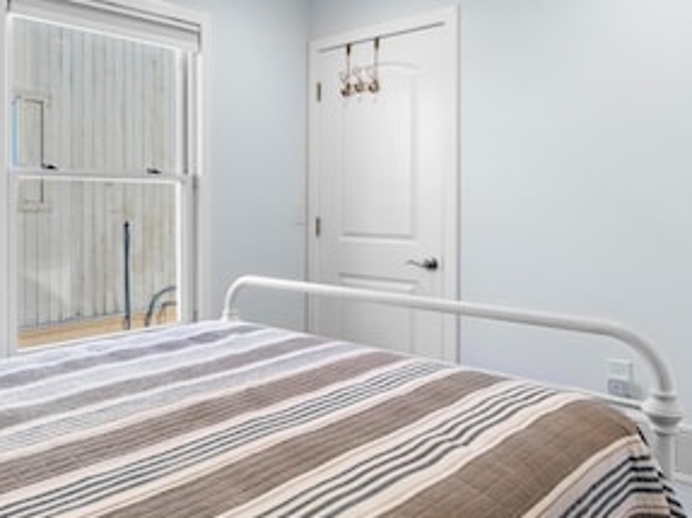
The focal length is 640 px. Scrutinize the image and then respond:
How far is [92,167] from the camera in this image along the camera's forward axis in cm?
271

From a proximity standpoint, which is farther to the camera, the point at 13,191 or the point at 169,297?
the point at 169,297

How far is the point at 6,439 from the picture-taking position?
116 cm

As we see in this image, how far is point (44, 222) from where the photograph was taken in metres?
2.60

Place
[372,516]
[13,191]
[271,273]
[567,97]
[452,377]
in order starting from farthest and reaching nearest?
1. [271,273]
2. [567,97]
3. [13,191]
4. [452,377]
5. [372,516]

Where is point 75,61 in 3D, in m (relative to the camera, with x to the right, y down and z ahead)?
(-1.19, -0.87, 2.61)

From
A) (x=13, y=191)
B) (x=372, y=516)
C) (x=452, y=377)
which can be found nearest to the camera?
(x=372, y=516)

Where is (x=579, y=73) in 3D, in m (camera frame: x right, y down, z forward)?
(0.95, -0.79, 2.78)

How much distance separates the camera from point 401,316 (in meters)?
3.41

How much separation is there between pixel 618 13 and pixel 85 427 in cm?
251

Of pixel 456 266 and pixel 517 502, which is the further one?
pixel 456 266

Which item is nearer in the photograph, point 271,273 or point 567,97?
point 567,97

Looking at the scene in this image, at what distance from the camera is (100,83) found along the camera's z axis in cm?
272

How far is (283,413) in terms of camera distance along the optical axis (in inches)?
54.1

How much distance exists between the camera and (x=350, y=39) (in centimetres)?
344

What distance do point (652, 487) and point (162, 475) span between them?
1.00 metres

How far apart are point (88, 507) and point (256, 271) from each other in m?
2.51

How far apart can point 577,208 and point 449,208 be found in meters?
0.58

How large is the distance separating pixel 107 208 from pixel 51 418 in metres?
1.75

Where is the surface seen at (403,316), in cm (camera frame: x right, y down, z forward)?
(27, 28, 341)

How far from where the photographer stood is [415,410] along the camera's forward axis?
1416 millimetres

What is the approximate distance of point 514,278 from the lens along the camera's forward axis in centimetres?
300

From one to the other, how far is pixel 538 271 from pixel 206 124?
1.68 meters
